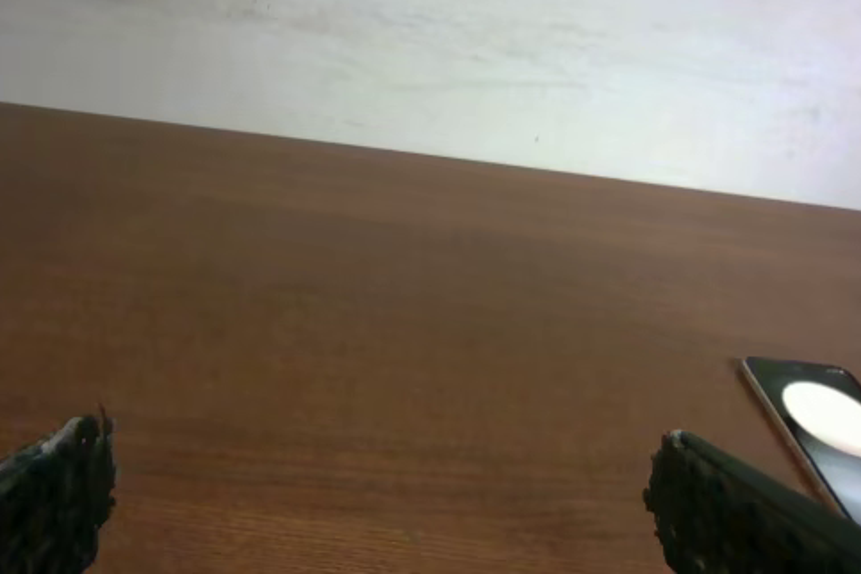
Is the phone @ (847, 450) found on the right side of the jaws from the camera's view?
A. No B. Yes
B
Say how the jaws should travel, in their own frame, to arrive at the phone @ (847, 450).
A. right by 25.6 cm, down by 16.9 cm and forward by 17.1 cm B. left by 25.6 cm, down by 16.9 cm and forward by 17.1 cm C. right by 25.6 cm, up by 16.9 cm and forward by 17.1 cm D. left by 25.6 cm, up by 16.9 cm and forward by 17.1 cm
A
